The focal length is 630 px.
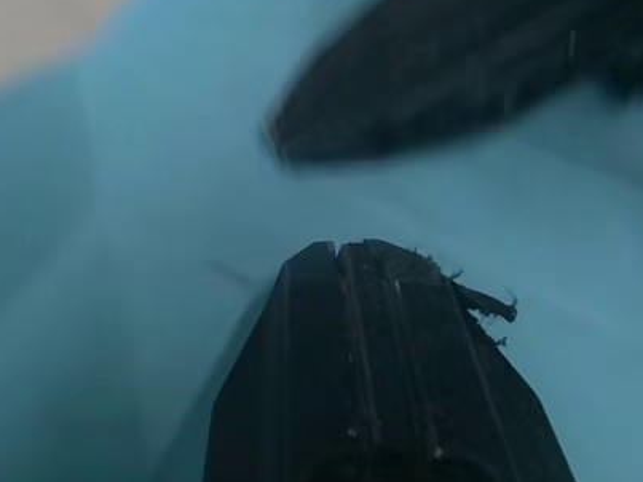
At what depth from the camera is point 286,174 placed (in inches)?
4.20

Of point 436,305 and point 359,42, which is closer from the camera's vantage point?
point 436,305

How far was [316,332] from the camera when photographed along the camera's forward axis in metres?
0.064

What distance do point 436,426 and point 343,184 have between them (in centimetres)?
5.6

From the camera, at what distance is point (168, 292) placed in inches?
3.66

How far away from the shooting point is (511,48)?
0.102m

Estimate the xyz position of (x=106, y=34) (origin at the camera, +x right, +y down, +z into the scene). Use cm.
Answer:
(-3.8, -3.7, 10.9)

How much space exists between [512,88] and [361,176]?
0.095 ft

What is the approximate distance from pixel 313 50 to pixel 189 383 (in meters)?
0.064

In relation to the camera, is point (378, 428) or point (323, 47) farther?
point (323, 47)

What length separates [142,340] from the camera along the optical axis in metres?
0.090

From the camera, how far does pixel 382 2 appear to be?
0.108m

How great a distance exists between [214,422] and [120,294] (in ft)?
0.108

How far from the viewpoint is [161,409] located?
0.086 meters

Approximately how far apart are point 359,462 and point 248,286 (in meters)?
0.043

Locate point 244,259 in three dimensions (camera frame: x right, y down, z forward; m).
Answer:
(-0.012, 0.003, 0.098)

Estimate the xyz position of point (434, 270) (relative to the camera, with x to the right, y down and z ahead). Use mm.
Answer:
(14, 4, 79)

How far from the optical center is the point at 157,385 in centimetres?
8.7

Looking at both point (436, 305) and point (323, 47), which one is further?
point (323, 47)

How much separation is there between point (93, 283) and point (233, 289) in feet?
0.068

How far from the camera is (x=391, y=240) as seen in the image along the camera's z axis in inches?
4.23
